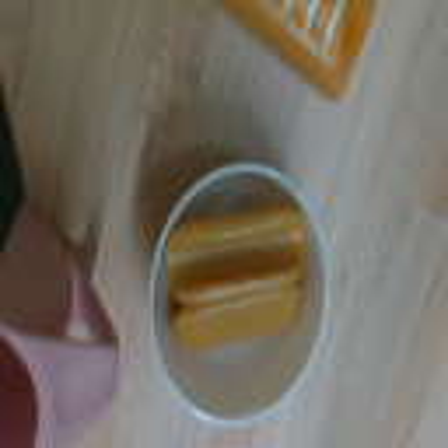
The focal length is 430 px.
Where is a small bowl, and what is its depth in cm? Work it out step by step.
Location: (239, 383)
Edge pixels: (152, 295), (327, 295)
Span in pixels = 327 - 152 = 175 px
Physical span ~ 9.2 cm
Distance = focal length * physical span / span in pixels = 430 * 9.2 / 175 = 22.6 cm
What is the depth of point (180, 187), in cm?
24.6
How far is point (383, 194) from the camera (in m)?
0.259
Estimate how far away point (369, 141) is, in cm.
25.2
